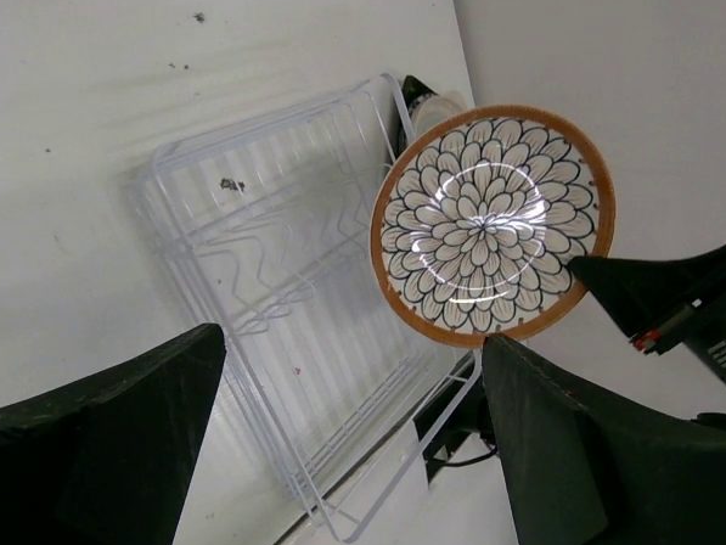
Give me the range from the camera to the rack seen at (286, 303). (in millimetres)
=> 547 mm
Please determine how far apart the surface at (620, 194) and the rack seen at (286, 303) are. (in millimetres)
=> 589 mm
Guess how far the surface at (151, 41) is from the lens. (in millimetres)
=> 447 mm
